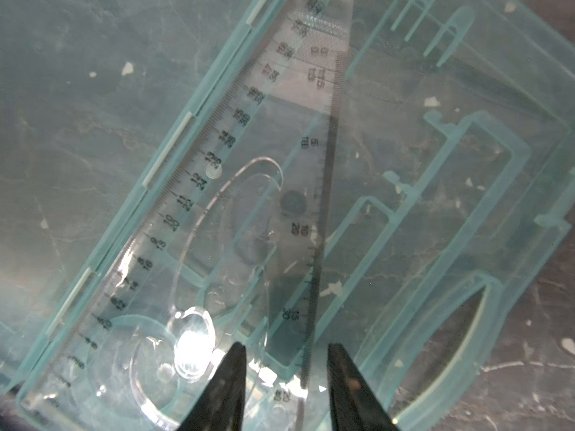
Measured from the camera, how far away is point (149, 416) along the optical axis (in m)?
0.116

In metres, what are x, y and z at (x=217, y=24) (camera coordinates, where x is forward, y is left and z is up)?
(0.108, 0.031, 0.079)

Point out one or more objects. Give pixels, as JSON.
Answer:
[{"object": "clear triangle ruler", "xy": [293, 130]}]

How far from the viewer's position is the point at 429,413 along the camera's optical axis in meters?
0.113

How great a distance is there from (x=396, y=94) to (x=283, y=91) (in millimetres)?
50

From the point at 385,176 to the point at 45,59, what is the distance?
16.1 cm

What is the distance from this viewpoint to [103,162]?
11.1 cm

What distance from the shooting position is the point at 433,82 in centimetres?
10.6

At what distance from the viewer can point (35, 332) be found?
0.115m

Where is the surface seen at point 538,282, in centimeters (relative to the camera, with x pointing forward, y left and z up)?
(10.9, -11.5, -2.9)

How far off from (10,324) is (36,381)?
0.093ft

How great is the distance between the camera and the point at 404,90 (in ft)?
0.350

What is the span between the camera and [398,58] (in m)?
0.106

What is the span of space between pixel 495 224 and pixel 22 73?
8.81 inches

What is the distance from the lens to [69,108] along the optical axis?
111 millimetres
